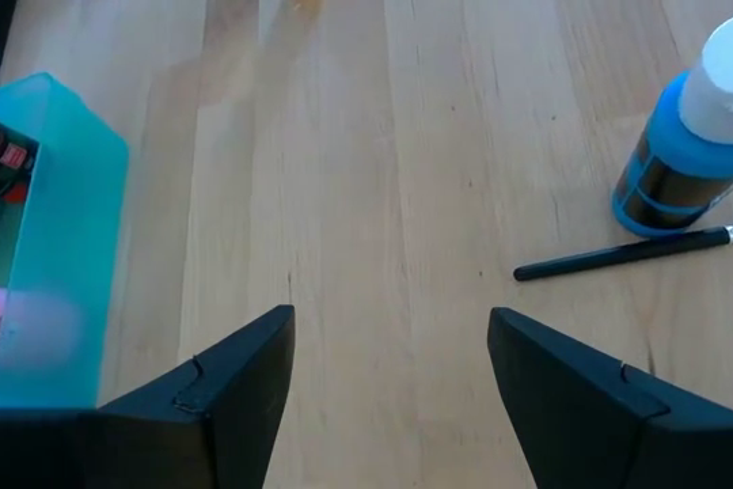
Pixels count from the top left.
Relative to where the hand is now, is the thin dark paintbrush at x=652, y=251 left or right?
(A) right
(B) left
Answer:
A
Teleop check: in the wrist view, should I jog up or down to line up with the blue paint bottle at x=698, y=136, and how far?
(A) 4 cm down
(B) 4 cm up
Answer:
B
What lateral offset separates the blue paint bottle at x=698, y=136 from the gripper's fingertips?
(A) 9 cm to the left
(B) 9 cm to the right
Answer:
B
